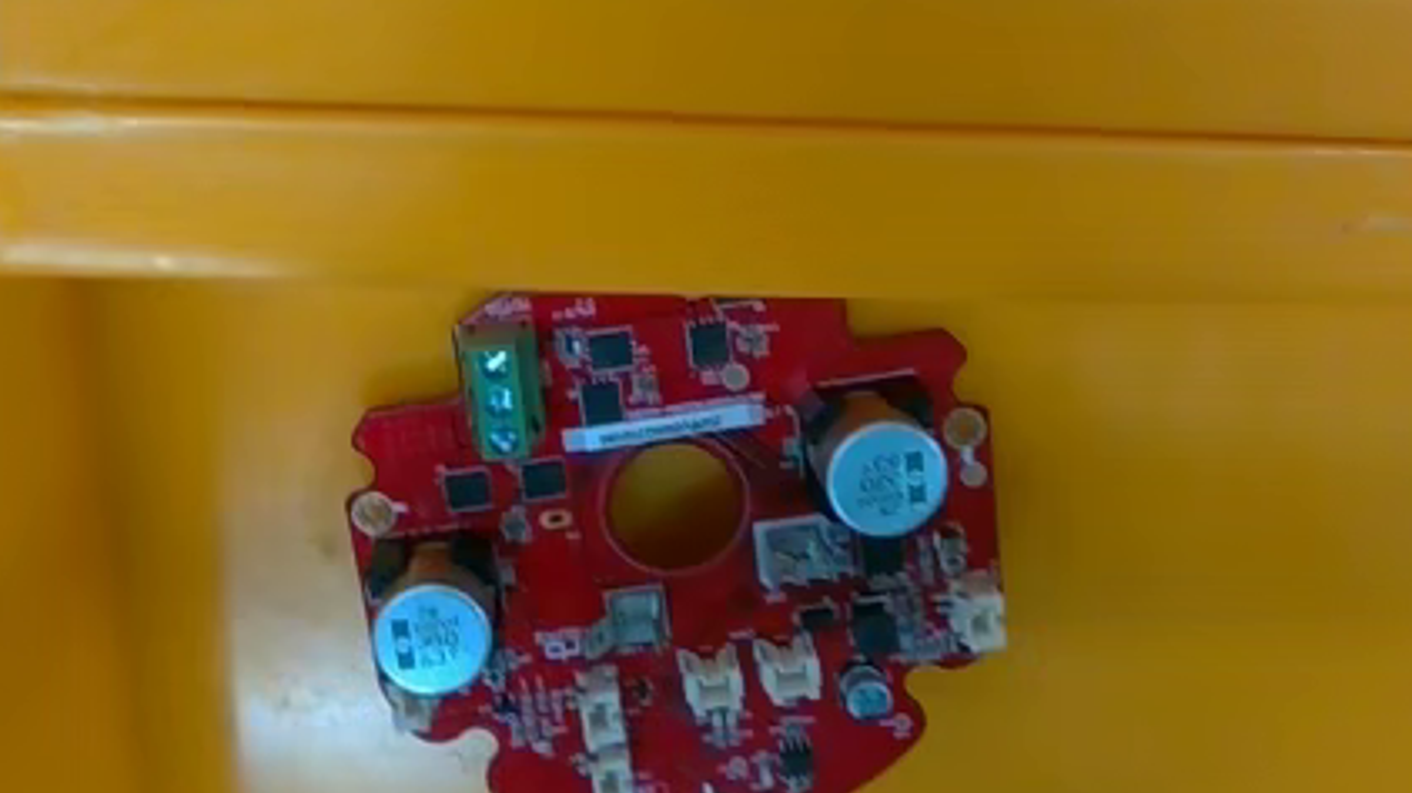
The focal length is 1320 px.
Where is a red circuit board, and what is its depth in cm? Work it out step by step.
Pixel: (567, 590)
Edges: (359, 568), (998, 568)
Span in pixels = 998 - 359 = 639 px
True span ≈ 9.2 cm
Distance from the camera = focal length × true span / span in pixels = 1320 × 9.2 / 639 = 19.0 cm
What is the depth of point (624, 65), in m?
0.10
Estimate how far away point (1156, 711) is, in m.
0.21
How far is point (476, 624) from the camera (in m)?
0.17
